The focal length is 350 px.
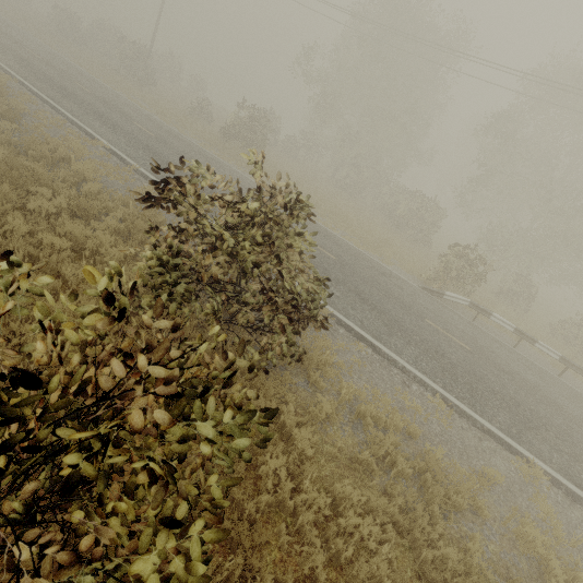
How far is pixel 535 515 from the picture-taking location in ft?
22.2

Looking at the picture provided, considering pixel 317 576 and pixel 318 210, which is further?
pixel 318 210

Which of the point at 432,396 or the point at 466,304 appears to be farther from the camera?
the point at 466,304

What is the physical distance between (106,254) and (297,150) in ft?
97.1

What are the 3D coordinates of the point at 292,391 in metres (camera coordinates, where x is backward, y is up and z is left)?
(-6.99, -1.96, -0.04)

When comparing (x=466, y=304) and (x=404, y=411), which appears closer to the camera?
(x=404, y=411)

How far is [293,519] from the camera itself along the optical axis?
5053mm

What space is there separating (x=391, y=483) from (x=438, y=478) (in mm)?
829

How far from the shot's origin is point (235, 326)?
7813 mm

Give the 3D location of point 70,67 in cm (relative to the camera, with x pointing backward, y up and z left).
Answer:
(-2417, 1534, 1497)

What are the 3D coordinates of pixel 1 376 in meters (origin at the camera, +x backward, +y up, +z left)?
(-2.75, -0.62, 2.14)

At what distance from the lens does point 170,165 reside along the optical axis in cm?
553

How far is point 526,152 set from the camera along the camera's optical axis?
23884 mm

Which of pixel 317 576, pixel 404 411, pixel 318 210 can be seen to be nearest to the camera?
pixel 317 576

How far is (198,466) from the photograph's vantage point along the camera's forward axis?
2.45m

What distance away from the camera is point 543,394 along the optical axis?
11126 mm

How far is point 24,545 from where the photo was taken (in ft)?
5.90

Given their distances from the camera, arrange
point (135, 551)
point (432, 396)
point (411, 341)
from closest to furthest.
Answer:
point (135, 551), point (432, 396), point (411, 341)

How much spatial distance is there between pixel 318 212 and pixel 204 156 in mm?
6943

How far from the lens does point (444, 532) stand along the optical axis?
217 inches
